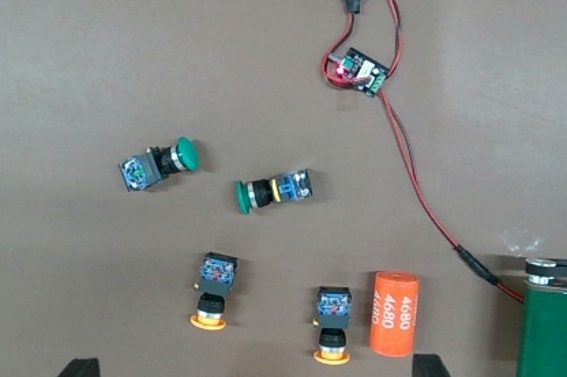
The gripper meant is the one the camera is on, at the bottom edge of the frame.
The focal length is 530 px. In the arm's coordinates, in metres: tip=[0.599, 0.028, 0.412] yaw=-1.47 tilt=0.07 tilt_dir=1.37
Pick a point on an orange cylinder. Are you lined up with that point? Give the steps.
Orange cylinder: at (395, 289)
Where the gripper would land: (308, 199)
Offset right in the image ≈ 0.090 m
Offset up in the image ≈ -0.088 m
Image right, in the arm's axes = (cos(yaw), sin(yaw)) = (cos(-1.47), sin(-1.47)) = (0.101, -0.995)
Image up, in the arm's axes = (-sin(yaw), cos(yaw)) = (0.995, 0.101)
Move = offset right × image right + offset up × image up = 0.090 × (0.101, -0.995) + (-0.088) × (0.995, 0.101) = (-0.078, -0.098) m
New position = tip + move = (0.599, 0.028) + (-0.078, -0.098) = (0.521, -0.070) m
Length of the move = √((-0.078)² + (-0.098)²) = 0.125 m
Lined up (within 0.02 m)? 0.125 ≥ 0.02, so no
